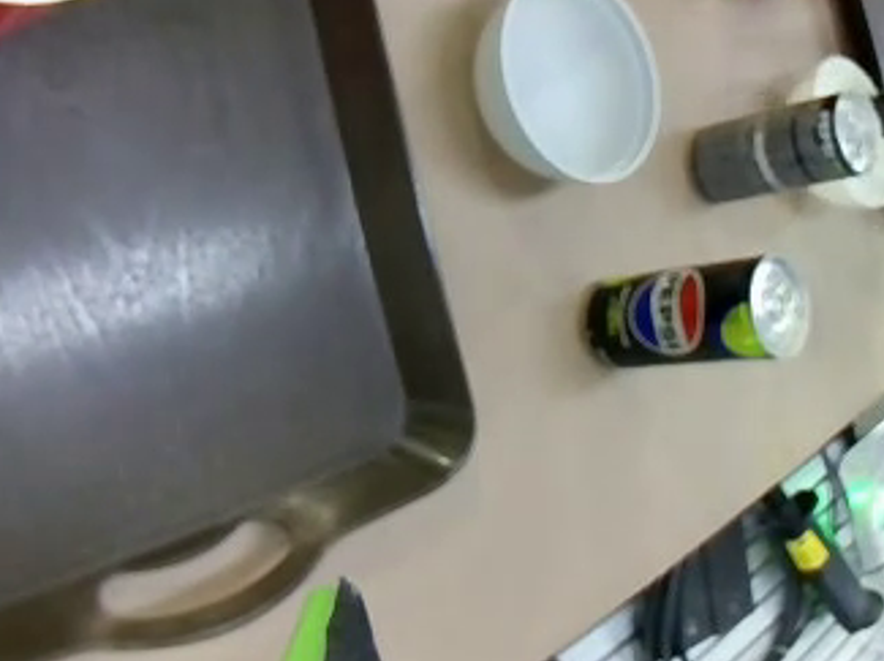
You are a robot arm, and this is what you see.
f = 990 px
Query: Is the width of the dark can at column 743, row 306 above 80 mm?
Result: no
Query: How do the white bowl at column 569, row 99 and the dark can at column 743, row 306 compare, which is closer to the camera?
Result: Going with the dark can.
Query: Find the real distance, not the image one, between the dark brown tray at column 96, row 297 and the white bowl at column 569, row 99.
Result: They're about 29.0 cm apart.
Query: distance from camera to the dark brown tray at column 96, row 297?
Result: Maybe 33.9 cm.
